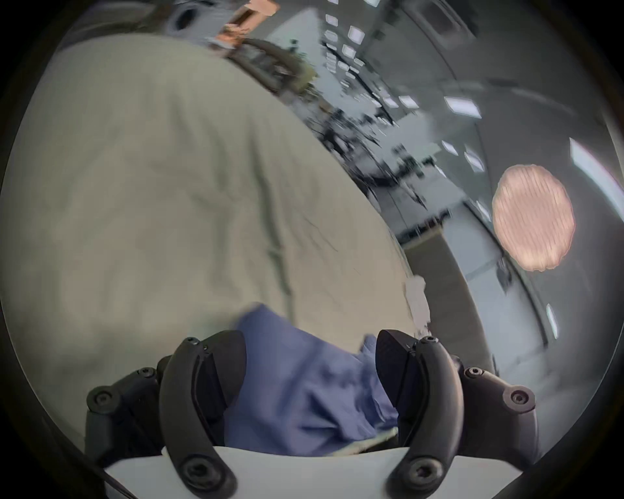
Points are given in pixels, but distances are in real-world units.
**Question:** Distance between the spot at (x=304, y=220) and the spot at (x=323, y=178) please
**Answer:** 29.6 cm

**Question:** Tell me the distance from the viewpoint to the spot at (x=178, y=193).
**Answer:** 15.7 cm

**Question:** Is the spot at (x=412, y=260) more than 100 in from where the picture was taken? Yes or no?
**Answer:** No

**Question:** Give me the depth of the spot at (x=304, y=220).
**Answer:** 34.6 cm

